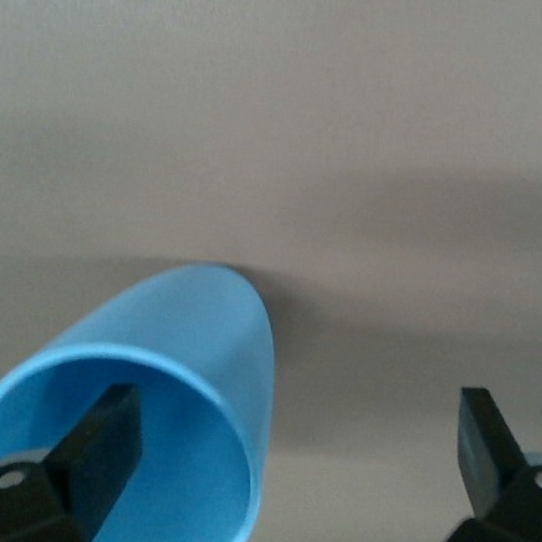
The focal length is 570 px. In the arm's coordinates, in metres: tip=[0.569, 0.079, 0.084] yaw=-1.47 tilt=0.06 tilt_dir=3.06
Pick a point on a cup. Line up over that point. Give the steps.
Cup: at (186, 335)
Going straight down, the gripper lands at: (318, 295)
Error right in the picture ~ -0.035 m
Error up in the picture ~ 0.018 m (as if seen from straight overhead; perspective puts the point's pixel below the landing spot)
Picture right, in the arm's axes = (cos(yaw), sin(yaw)) = (cos(-1.47), sin(-1.47)) = (0.101, -0.995)
Picture up, in the arm's axes = (-sin(yaw), cos(yaw)) = (0.995, 0.101)
Move = error right * picture right + error up * picture up = -0.035 * (0.101, -0.995) + 0.018 * (0.995, 0.101) = (0.014, 0.037) m
Goal = tip + move = (0.569, 0.079) + (0.014, 0.037) = (0.583, 0.116) m
Length of the move = sqrt(0.014**2 + 0.037**2) = 0.040 m
Lined up before the move (within 0.02 m)? 0.040 >= 0.02, so no
